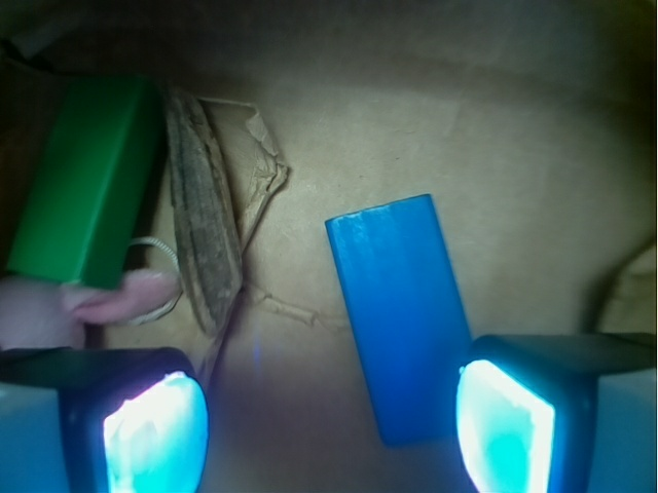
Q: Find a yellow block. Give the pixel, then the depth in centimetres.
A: yellow block not found
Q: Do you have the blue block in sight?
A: yes
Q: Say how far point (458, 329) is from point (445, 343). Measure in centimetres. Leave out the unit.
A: 0.5
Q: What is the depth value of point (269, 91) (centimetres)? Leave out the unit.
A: 10.6
